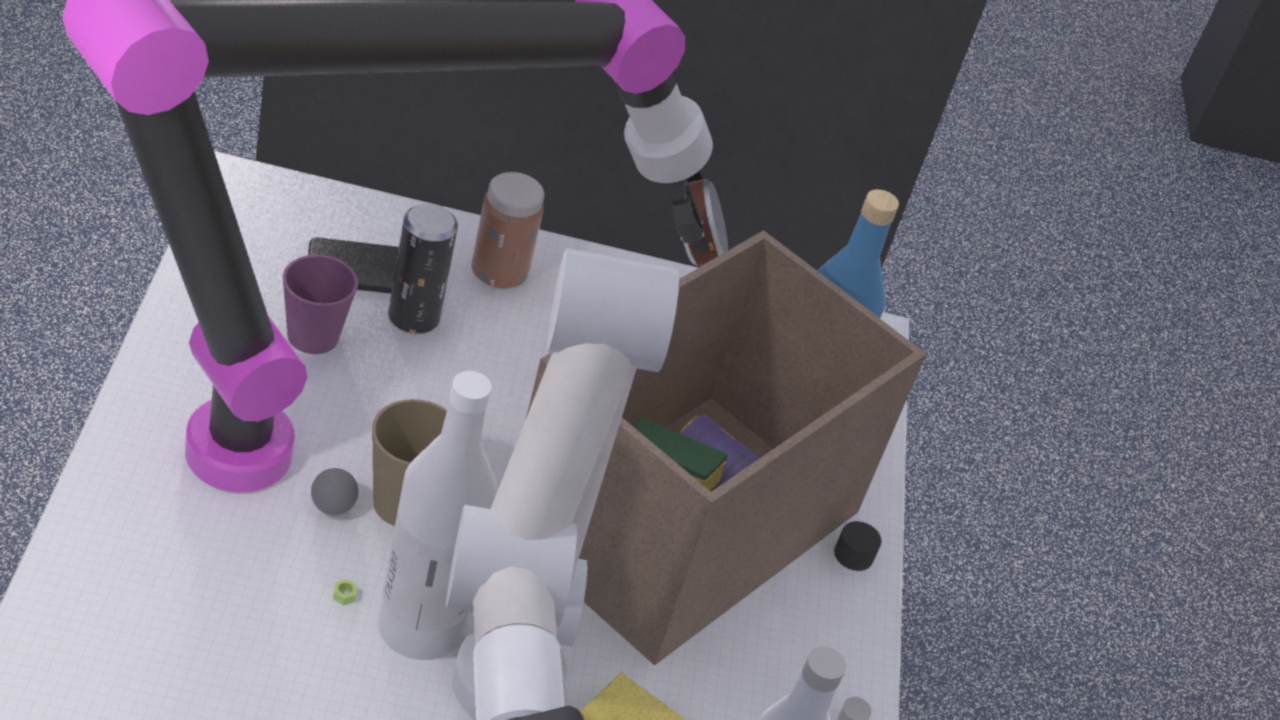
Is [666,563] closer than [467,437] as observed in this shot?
No

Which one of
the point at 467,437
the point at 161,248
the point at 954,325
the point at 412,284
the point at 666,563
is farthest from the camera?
the point at 954,325

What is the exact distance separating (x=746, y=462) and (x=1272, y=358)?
1.84 meters

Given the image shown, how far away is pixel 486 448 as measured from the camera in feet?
6.17

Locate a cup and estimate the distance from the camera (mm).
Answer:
(317, 301), 1941 mm

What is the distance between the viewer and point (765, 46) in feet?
7.44

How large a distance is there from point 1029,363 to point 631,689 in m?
1.73

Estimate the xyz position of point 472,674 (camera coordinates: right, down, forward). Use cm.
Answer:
(-14.0, 26.4, 164.5)

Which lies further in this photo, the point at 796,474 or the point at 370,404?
the point at 370,404

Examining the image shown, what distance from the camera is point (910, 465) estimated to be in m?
3.02

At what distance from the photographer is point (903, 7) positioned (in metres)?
2.21

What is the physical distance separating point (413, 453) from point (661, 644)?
293mm

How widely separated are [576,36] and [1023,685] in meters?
1.42

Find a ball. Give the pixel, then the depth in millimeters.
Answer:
(334,491), 1753 millimeters

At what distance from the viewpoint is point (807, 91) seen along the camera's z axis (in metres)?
2.30

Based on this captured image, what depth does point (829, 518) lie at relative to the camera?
6.110 ft

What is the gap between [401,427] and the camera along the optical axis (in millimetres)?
1783

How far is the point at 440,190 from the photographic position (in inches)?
97.20

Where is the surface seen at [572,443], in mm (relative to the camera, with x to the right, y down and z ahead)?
(-46, 57, 1330)
